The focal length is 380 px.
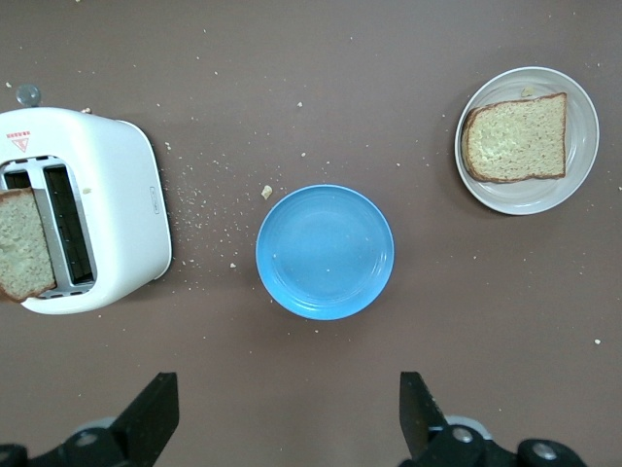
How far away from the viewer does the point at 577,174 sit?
0.522 m

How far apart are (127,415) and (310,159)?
1.511ft

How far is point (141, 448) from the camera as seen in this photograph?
0.388 feet

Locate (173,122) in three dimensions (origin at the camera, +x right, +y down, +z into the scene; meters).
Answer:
(-0.200, -0.164, 0.533)

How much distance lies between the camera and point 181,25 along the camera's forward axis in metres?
0.512

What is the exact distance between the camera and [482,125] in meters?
0.508

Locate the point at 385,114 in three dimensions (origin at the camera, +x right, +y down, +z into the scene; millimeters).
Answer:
(100, -174, 530)

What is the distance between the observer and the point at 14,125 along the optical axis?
376mm

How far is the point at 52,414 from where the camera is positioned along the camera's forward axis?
2.000 feet

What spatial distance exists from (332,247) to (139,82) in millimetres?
360

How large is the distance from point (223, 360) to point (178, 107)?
0.386m

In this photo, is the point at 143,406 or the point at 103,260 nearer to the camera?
the point at 143,406

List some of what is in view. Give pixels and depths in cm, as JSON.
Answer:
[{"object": "blue plate", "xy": [326, 252], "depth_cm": 55.8}]

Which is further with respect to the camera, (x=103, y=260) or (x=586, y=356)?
(x=586, y=356)

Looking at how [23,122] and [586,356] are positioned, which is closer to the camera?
[23,122]

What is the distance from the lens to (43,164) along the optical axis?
38.8 centimetres

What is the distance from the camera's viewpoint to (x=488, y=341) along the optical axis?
23.01 inches

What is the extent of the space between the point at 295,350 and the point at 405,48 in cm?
47.0
